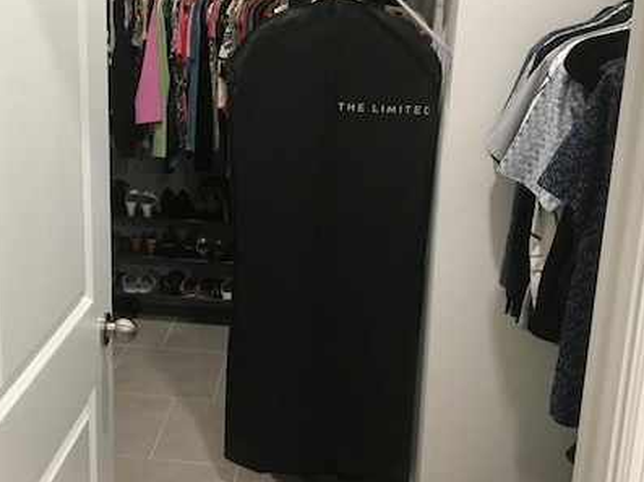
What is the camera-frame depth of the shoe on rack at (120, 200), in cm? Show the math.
Edge pixels: (120, 179), (117, 217)
Physical span across the view ≈ 19.6 cm
Span in the image = √((120 - 117)² + (217 - 179)²) = 38 px
Focal length ≈ 800 px
Depth = focal length · physical span / span in the image = 800 · 19.6 / 38 = 412.6 cm
